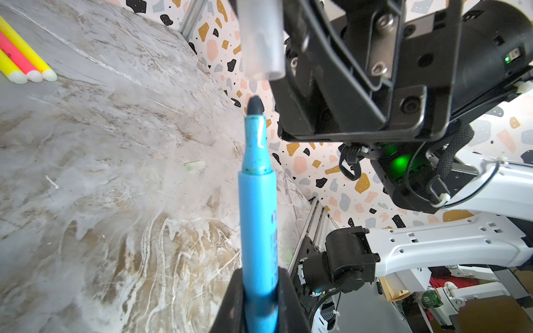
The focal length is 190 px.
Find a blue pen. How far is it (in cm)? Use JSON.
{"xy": [259, 301], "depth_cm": 6.9}
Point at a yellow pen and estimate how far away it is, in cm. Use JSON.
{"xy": [48, 74], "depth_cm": 25.2}
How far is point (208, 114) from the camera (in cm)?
48.6
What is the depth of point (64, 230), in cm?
19.1
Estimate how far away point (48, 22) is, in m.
0.308
